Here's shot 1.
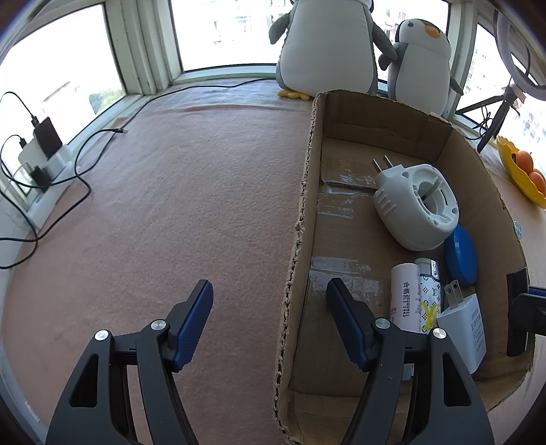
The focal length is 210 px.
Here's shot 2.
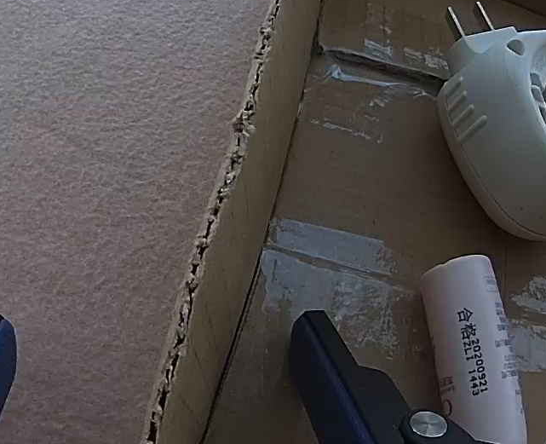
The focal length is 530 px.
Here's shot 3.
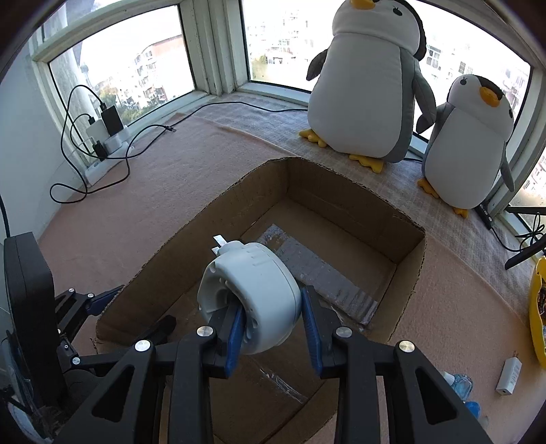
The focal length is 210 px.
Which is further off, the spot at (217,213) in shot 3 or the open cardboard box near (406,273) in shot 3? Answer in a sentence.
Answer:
When the spot at (217,213) in shot 3 and the open cardboard box near (406,273) in shot 3 are compared by camera distance, the farther is the spot at (217,213) in shot 3.
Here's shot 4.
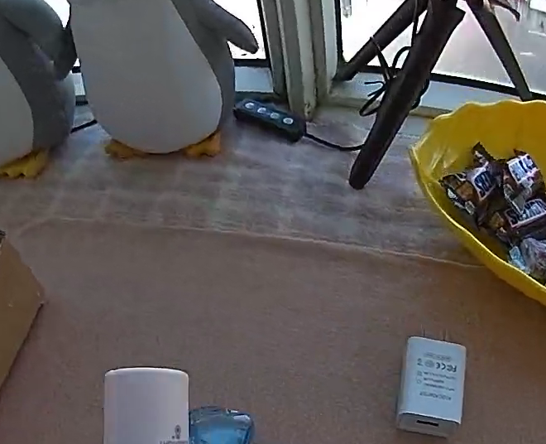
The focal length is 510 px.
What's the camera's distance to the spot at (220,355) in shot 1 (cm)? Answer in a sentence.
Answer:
The image puts the spot at (220,355) in shot 1 at a depth of 10.8 cm.
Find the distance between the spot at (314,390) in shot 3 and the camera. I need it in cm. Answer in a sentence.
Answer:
Relative to the camera, the spot at (314,390) in shot 3 sits at a depth of 14.0 cm.
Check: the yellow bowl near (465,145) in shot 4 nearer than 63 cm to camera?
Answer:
yes
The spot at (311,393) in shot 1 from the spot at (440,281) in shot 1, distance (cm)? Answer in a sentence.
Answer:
The distance of the spot at (311,393) in shot 1 from the spot at (440,281) in shot 1 is about 11.0 cm.
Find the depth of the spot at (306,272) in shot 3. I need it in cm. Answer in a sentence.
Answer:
In camera coordinates, the spot at (306,272) in shot 3 has a depth of 19.9 cm.
